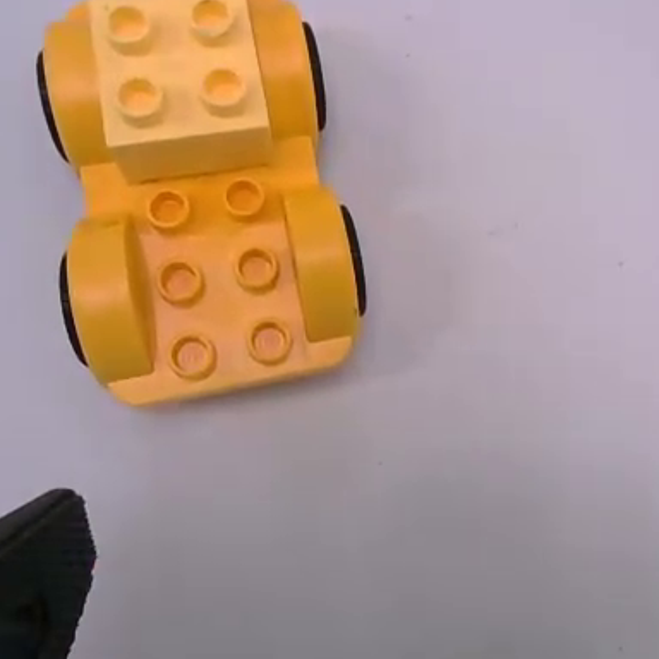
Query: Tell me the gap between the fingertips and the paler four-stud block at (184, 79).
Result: About 3.8in.
